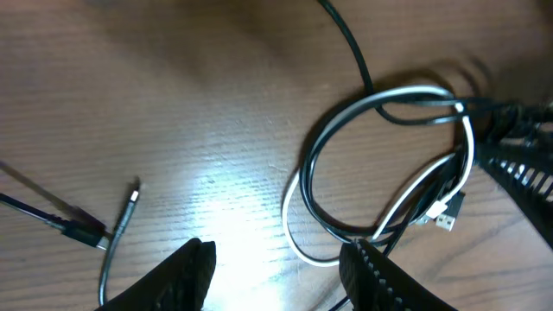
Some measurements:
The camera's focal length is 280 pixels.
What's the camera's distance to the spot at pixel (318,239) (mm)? 213
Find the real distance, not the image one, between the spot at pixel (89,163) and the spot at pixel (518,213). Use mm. 340
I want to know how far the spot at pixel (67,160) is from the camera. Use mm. 162
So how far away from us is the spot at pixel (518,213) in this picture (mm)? 247
